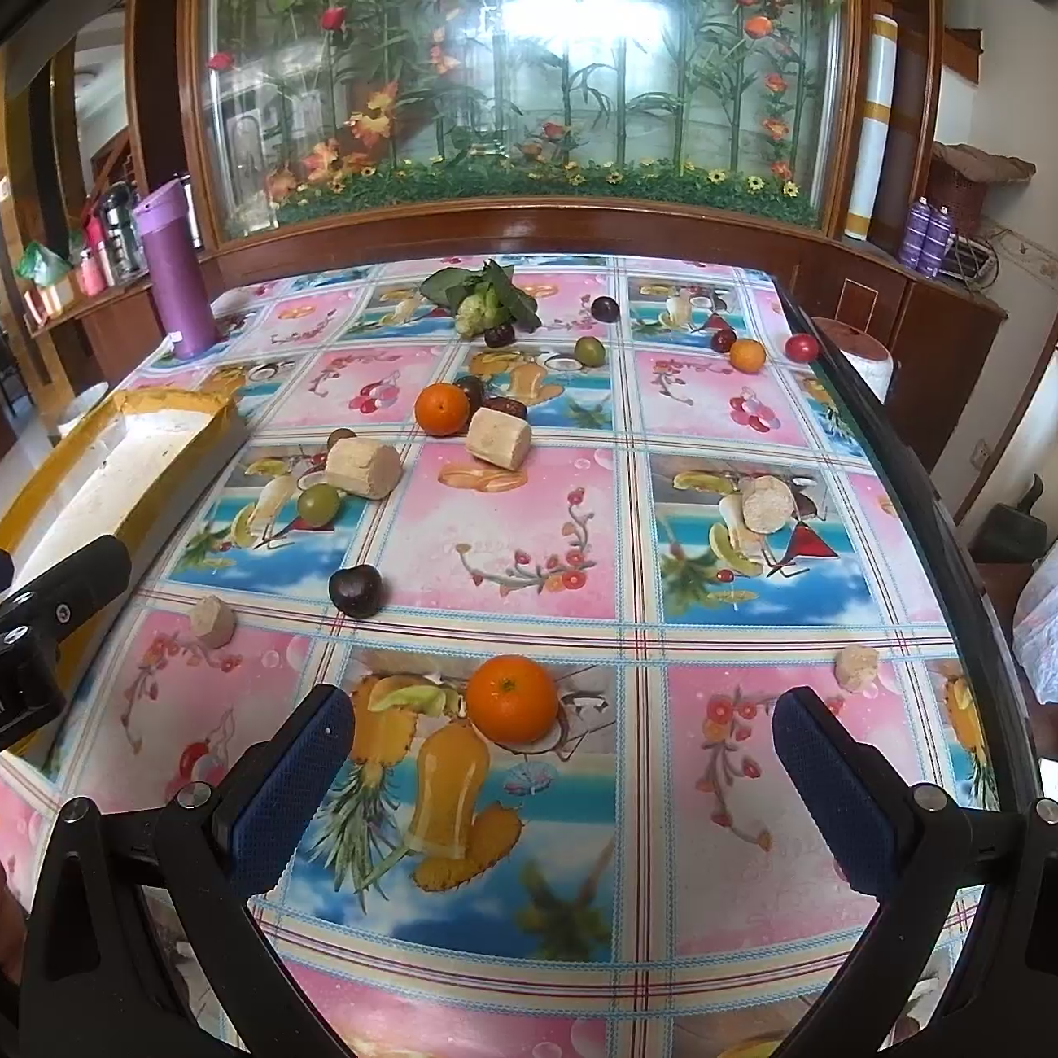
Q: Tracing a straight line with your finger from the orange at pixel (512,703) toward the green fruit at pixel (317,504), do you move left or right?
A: left
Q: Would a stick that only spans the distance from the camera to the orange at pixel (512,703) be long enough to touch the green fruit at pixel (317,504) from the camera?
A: no
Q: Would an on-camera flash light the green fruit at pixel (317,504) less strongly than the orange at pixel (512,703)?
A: yes
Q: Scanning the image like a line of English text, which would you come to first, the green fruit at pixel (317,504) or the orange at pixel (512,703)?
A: the green fruit
